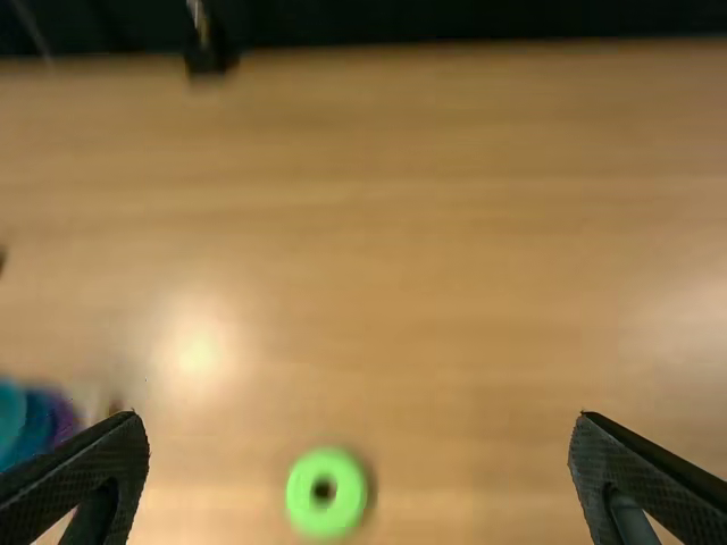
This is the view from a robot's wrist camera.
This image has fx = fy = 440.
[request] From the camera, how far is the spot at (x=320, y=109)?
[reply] 496 millimetres.
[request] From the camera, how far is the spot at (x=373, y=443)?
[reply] 306 millimetres.
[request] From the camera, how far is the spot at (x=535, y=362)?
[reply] 329 millimetres.
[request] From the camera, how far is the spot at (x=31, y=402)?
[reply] 273 millimetres.
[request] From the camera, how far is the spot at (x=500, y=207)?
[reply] 408 millimetres.
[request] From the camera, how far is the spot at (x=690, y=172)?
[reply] 417 millimetres.
